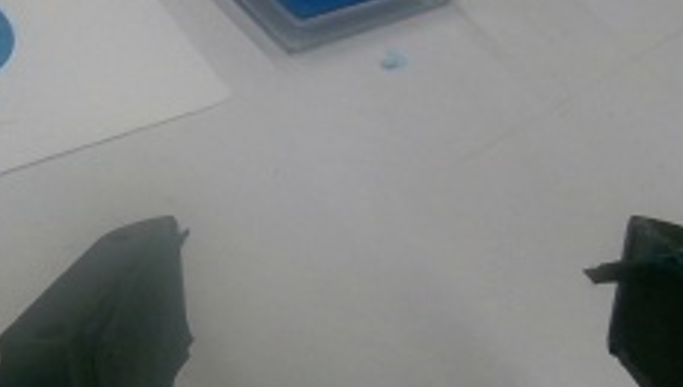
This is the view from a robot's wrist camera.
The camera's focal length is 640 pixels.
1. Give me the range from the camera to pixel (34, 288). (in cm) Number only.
14.2
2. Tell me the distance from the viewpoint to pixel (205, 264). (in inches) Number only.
6.2
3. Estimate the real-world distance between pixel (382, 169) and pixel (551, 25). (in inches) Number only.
5.3
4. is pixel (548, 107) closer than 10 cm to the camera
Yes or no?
No
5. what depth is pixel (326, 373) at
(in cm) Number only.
14.9
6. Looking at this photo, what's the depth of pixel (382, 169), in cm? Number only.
19.7
